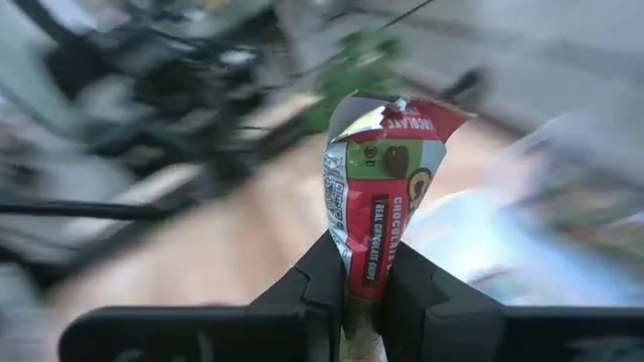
**Determine the distance from pixel (401, 137) to pixel (336, 251).
A. 34 millimetres B. 71 millimetres**
A.

**Pixel (369, 222) to pixel (423, 287), how far? No need to be exact.**
17 millimetres

**How far does pixel (401, 137) lie from the point of view of this shot?
A. 33 millimetres B. 67 millimetres**
B.

**Give me the depth of pixel (579, 295).
A. 267 millimetres B. 394 millimetres**
A.

**What's the z-distance of pixel (369, 222) from the camera?
A. 121 millimetres B. 203 millimetres C. 72 millimetres D. 340 millimetres**
C.

**Is pixel (355, 199) or is pixel (611, 202) the farther one from the camera?
A. pixel (355, 199) B. pixel (611, 202)**
B.

**Could you estimate how far pixel (423, 287) is from the camera?
A. 65 millimetres B. 121 millimetres**
A.

**Distance from pixel (611, 202) to pixel (355, 199)?
A. 347 millimetres B. 1506 millimetres C. 723 millimetres**
A.

